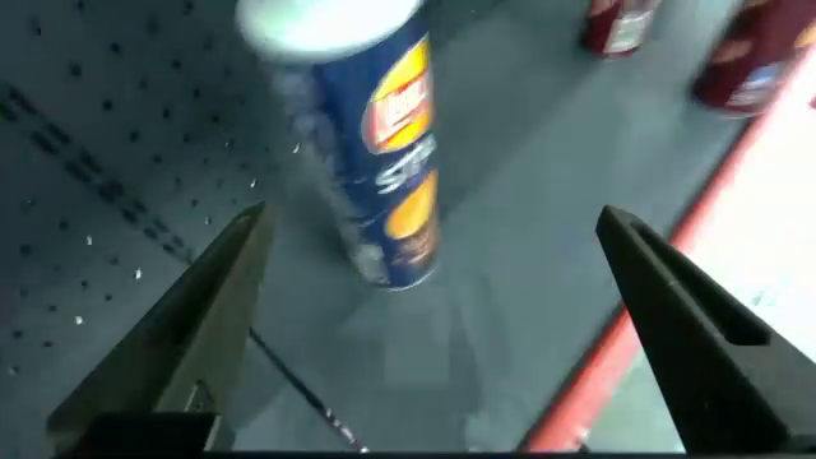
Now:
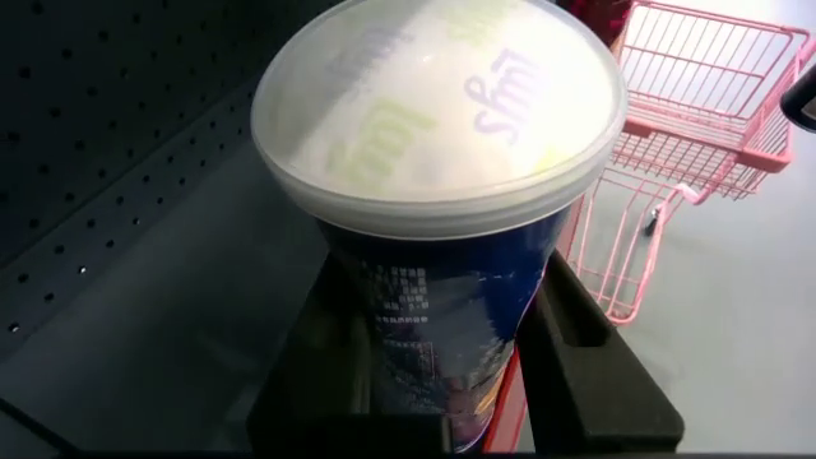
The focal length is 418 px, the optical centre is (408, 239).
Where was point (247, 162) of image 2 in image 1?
hidden
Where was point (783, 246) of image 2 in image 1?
out of view
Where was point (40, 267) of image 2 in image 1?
[233, 176]
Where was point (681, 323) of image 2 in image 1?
out of view
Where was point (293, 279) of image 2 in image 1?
hidden
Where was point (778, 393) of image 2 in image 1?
out of view
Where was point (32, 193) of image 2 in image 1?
[235, 117]
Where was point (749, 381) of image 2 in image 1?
out of view
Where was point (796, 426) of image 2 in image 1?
out of view
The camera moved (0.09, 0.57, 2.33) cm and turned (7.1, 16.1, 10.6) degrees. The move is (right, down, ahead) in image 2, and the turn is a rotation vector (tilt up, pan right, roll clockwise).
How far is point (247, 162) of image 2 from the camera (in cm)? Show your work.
In image 1: hidden, so can't triangulate
Estimated depth: about 39.3 cm
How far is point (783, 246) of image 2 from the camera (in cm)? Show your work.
In image 1: out of view, so can't triangulate
Estimated depth: about 139.6 cm
